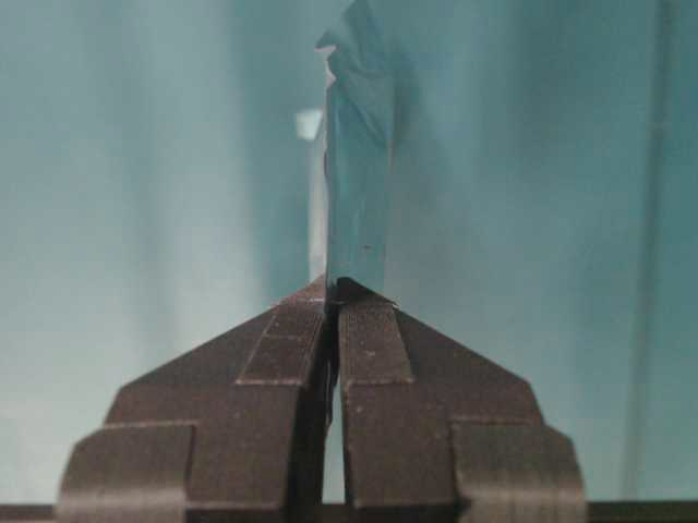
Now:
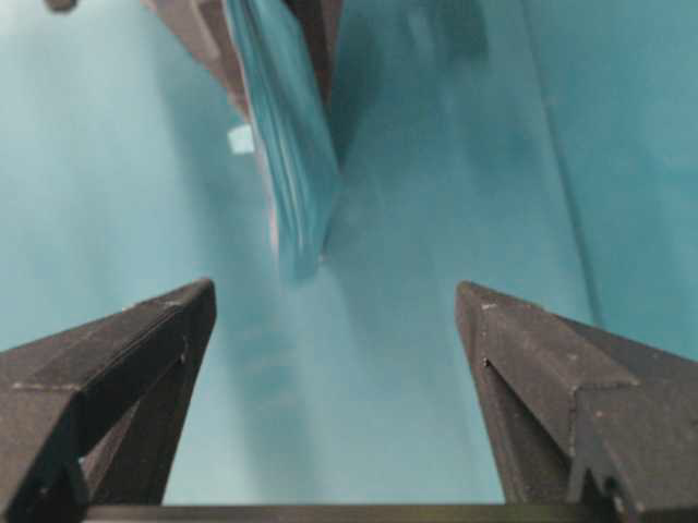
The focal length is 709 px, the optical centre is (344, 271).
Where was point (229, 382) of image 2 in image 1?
hidden
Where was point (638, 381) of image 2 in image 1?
on the gripper
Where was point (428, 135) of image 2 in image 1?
[507, 156]
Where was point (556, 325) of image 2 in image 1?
on the gripper
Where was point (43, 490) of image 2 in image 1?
on the gripper
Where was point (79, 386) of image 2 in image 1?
on the gripper
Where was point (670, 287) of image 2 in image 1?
out of view
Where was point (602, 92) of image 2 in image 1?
out of view
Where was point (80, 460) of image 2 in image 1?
on the gripper
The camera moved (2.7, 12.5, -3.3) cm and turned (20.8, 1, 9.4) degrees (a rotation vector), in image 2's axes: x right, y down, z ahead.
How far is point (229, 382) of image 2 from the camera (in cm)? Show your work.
Same point in image 1: hidden, so can't triangulate
Depth ≈ 36.2 cm
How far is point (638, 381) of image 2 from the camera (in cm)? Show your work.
Same point in image 1: it moves with the camera, so can't triangulate
Depth ≈ 9.1 cm
